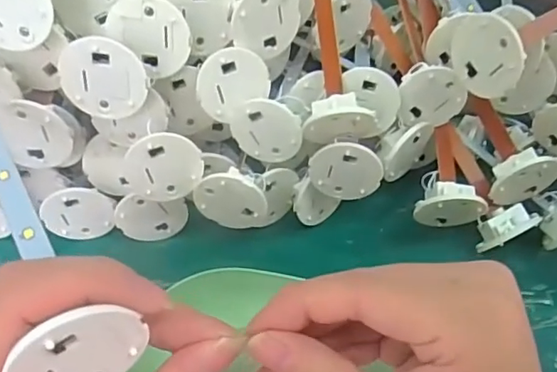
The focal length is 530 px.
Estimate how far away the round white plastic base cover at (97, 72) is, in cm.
24.6
